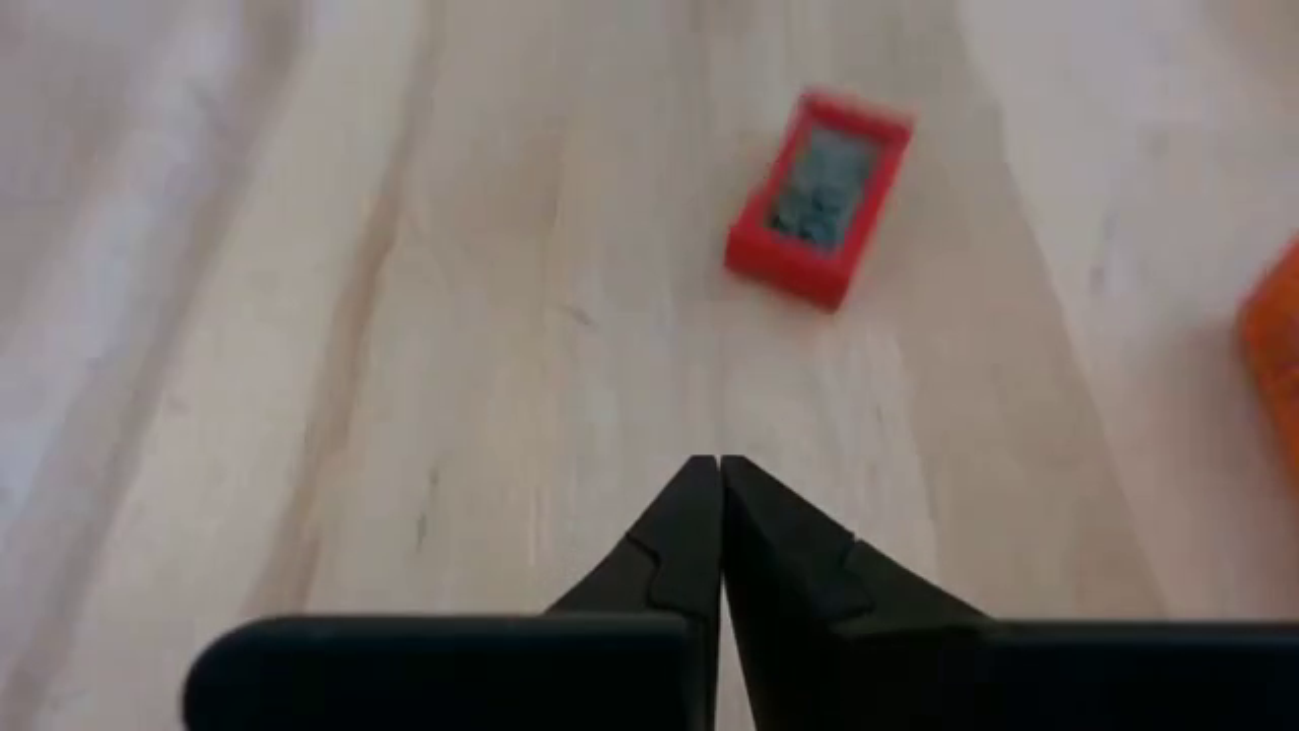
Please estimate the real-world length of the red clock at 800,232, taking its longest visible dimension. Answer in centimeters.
I'd say 6.0 centimeters.

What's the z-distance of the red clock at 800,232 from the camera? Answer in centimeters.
Roughly 18.4 centimeters from the viewpoint.

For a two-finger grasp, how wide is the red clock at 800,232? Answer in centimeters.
My estimate is 3.4 centimeters.

